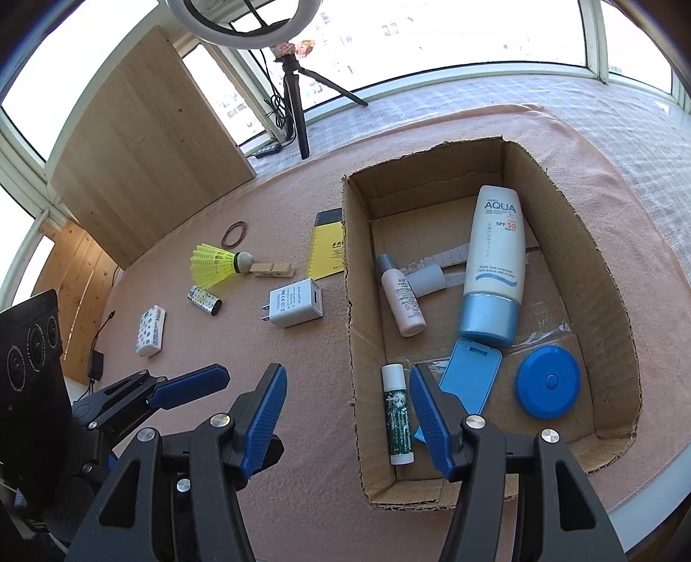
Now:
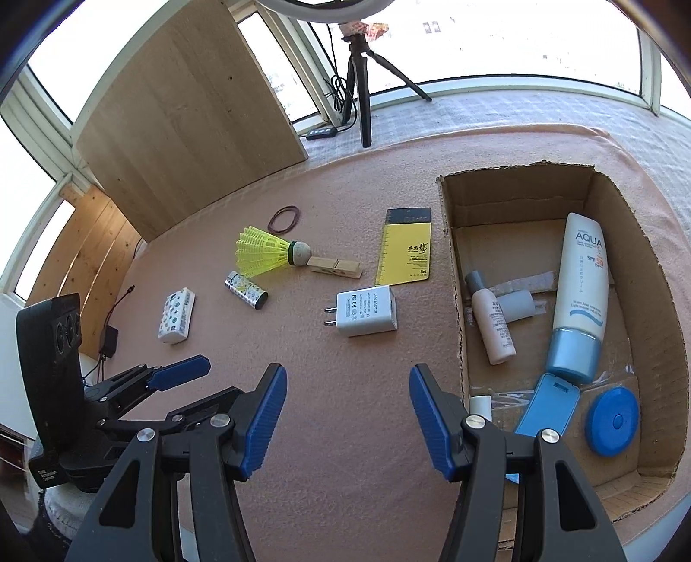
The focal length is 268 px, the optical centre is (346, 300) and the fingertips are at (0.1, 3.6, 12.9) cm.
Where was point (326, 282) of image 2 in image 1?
[266, 284]
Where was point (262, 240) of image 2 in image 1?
[212, 254]
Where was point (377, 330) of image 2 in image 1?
[305, 318]
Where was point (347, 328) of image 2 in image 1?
[278, 319]
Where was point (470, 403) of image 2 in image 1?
[382, 373]
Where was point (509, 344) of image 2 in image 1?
[416, 315]
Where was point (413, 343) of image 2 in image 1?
[336, 326]
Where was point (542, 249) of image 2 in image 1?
[457, 225]
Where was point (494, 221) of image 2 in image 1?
[408, 207]
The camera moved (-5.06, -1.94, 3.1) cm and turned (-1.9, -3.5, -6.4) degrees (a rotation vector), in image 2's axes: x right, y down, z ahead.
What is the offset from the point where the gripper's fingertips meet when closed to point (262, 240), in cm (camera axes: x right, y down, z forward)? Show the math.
In image 1: (212, 254)
Lens distortion: too large to triangulate
Estimated depth ≈ 28.1 cm
Right of the camera ≈ -9.4 cm
Down from the camera ≈ -6.7 cm
From the fingertips = (right, down, depth) - fingertips = (-9.4, -6.7, 28.1) - (0.1, 3.6, 12.9) = (-9.5, -10.3, 15.2) cm
If I closed now, would that point be between the fingertips? no
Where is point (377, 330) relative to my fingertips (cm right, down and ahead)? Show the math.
In image 1: (305, 318)
Lens distortion: small
Corrected for the turn = (305, 318) rotated by (1.9, 3.5, 6.4) degrees = (320, 305)
Parallax in x = 320 - 377 = -57 px
Pixels from centre = 320 - 346 = -26 px
Depth = (focal length · move right - pixels from centre · move ahead) / parallax = (268 · (-5.06) - (-26) · 3.1) / (-57) = (-1356.08 - (-80.6)) / (-57) = -1275.48 / (-57) = 22.4 cm
Right of the camera = (x - centre x) · depth / focal length = (377 - 346) · 22.4 / 268 = 2.6 cm
Down from the camera = (y - centre y) · depth / focal length = (330 - 300) · 22.4 / 268 = 2.5 cm
From the fingertips = (right, down, depth) - fingertips = (2.6, 2.5, 22.4) - (0.1, 3.6, 12.9) = (2.5, -1.1, 9.5) cm
If I closed now, would that point be between the fingertips? no
